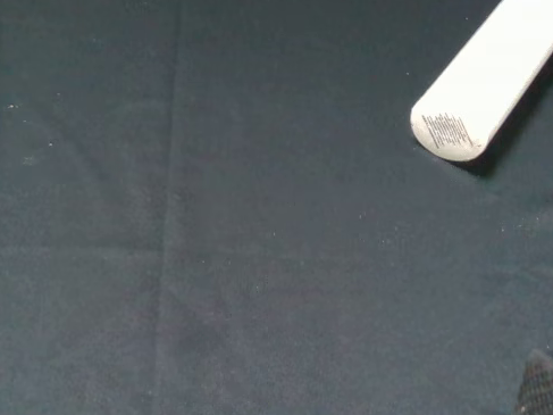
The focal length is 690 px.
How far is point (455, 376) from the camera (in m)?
0.372
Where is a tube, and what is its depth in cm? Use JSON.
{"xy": [492, 73], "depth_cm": 44.0}
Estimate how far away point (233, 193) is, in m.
0.430
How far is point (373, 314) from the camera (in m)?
0.389
